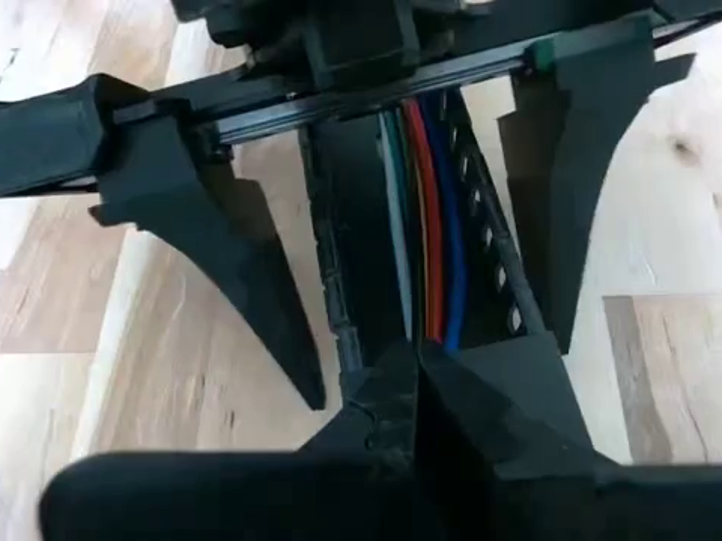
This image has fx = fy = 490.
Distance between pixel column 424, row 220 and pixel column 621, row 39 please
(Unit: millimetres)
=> 59 millimetres
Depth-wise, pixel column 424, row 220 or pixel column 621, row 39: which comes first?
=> pixel column 621, row 39
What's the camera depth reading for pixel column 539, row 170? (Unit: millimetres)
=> 119 millimetres
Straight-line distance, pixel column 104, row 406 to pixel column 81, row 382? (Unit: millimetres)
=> 12 millimetres
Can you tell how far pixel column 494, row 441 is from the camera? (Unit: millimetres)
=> 62 millimetres
